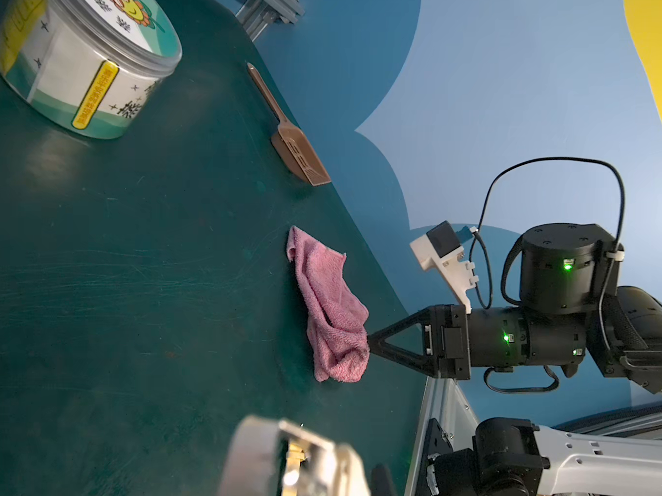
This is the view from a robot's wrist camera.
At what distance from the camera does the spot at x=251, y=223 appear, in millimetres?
390 millimetres.

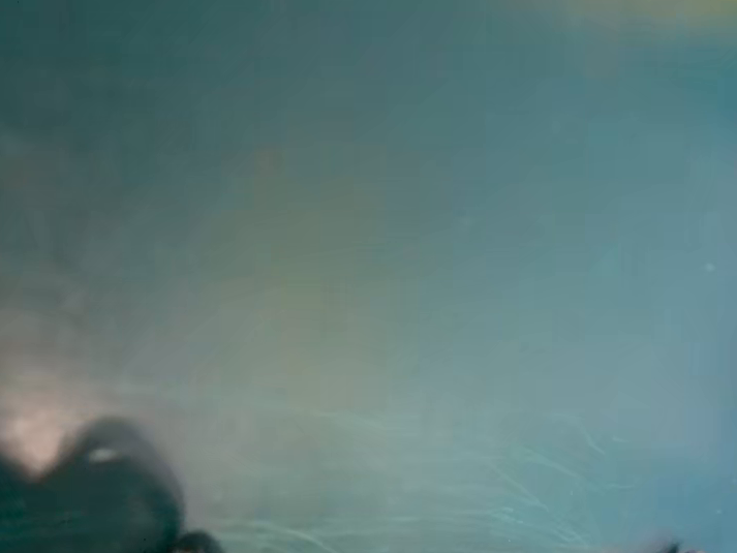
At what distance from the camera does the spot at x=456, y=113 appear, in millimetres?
88 millimetres.

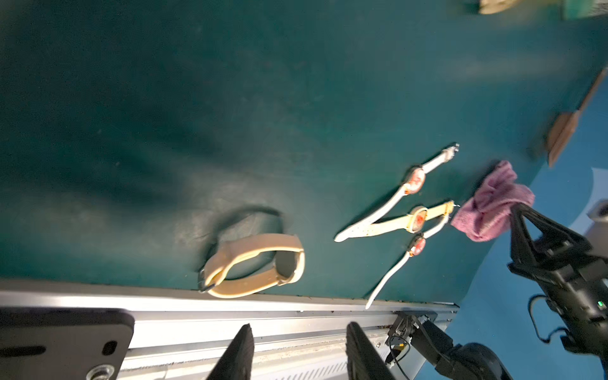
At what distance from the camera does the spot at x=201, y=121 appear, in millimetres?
120 millimetres.

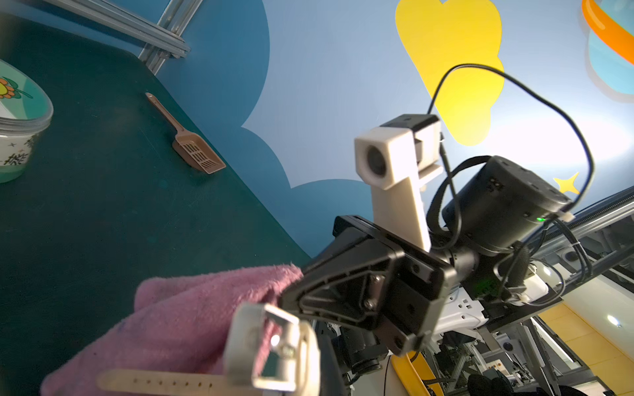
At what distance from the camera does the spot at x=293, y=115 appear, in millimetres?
576 millimetres.

